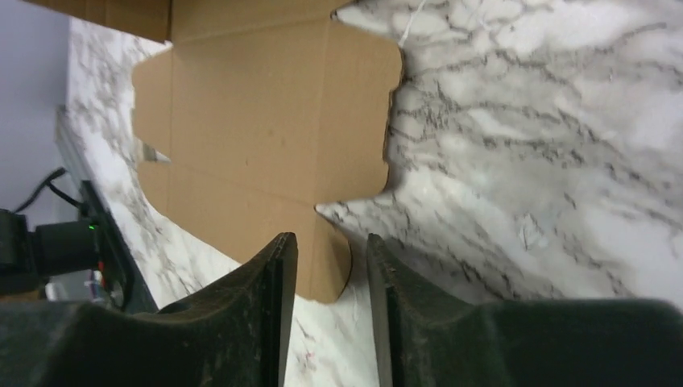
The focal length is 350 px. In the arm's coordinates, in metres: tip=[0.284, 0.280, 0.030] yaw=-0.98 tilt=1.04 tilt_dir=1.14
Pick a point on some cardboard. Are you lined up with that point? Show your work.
Cardboard: pixel (264, 94)
Where the gripper would land if lowered vertically: (354, 235)
Error right in the picture ≈ -0.062 m
Error up in the picture ≈ 0.074 m
Picture right, in the arm's axes = (cos(yaw), sin(yaw)) = (cos(-0.98), sin(-0.98)) = (0.557, -0.830)
Picture up, in the arm's axes = (-sin(yaw), cos(yaw)) = (0.830, 0.557)
Move = error right × picture right + error up × picture up = -0.062 × (0.557, -0.830) + 0.074 × (0.830, 0.557) = (0.027, 0.093) m
Goal = tip + move = (0.284, 0.280) + (0.027, 0.093) = (0.311, 0.373) m
Distance to move = √(0.027² + 0.093²) = 0.097 m
Lined up (within 0.02 m)? 0.097 ≥ 0.02, so no
